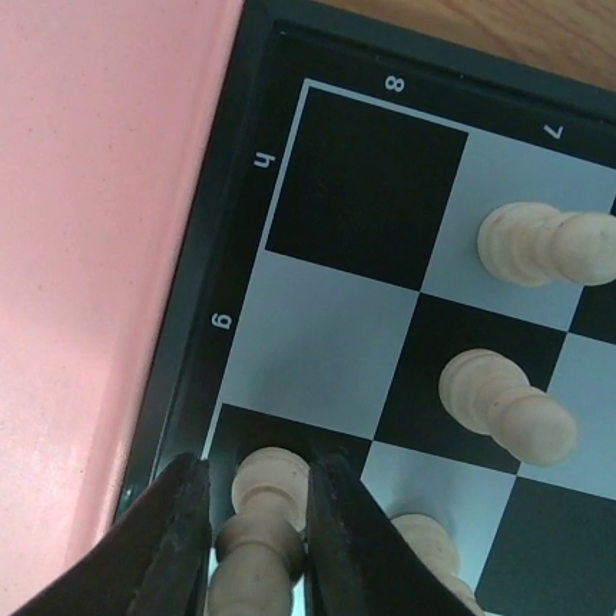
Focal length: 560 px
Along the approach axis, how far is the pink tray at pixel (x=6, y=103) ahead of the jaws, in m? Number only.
0.049
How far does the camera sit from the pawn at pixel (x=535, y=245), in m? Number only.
0.093
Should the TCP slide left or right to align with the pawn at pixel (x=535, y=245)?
right
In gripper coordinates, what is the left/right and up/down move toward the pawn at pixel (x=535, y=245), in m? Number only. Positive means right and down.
[0.045, -0.038]
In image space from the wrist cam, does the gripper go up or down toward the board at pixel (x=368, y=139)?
up
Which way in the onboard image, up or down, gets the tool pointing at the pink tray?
up
